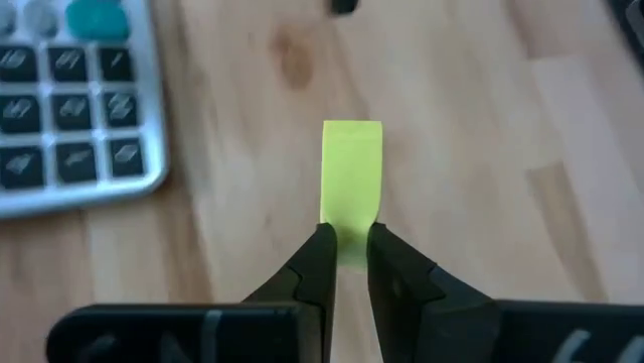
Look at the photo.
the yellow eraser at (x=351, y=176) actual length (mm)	42
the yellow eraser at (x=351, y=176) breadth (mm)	19
